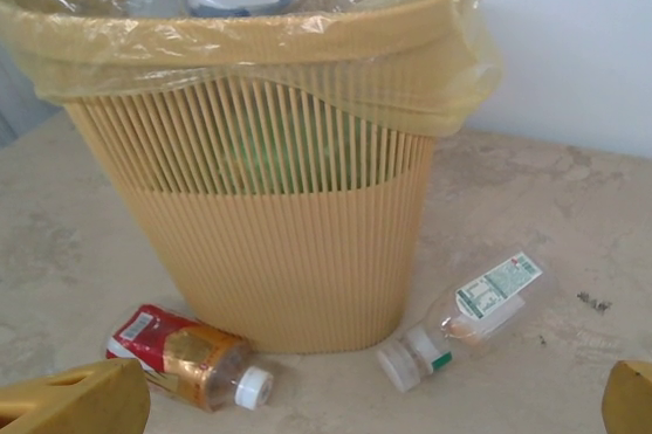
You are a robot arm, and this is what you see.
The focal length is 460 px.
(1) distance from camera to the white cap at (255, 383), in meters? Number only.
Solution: 0.349
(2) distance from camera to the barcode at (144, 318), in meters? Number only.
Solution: 0.367
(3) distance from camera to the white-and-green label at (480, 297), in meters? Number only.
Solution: 0.378
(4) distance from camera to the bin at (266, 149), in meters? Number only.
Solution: 0.237
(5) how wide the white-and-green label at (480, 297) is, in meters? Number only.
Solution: 0.027
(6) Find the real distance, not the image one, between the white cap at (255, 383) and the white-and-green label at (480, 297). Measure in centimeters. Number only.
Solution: 19.0
